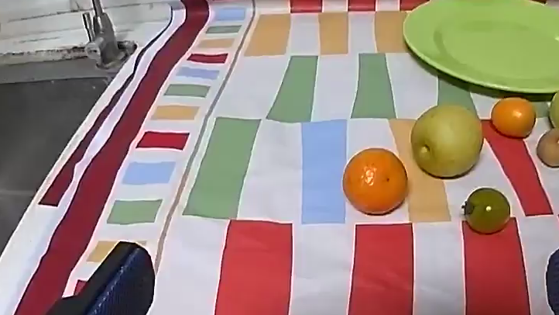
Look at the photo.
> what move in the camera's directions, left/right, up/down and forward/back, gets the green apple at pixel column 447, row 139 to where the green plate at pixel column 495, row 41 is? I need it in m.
right 0.090 metres, up 0.092 metres, forward 0.180 metres
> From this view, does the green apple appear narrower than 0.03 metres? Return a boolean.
false
